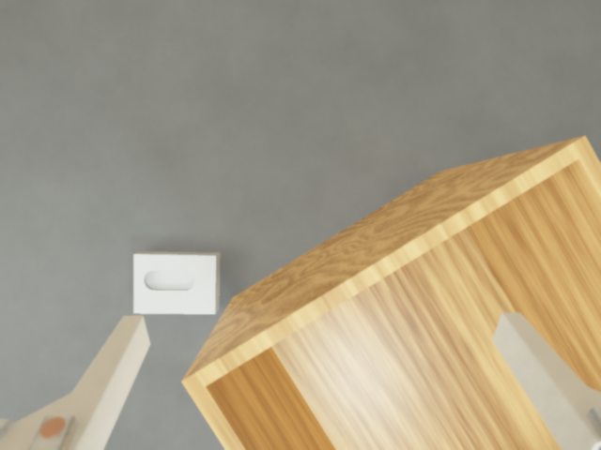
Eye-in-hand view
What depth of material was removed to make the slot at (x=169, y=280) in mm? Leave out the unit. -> 6
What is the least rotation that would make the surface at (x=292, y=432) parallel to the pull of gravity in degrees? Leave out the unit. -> 0
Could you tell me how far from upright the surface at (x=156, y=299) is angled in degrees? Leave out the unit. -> 90
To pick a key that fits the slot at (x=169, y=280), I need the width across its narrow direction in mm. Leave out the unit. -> 19
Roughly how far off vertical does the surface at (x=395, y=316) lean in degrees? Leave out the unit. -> 90
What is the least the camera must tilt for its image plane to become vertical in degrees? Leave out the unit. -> 87
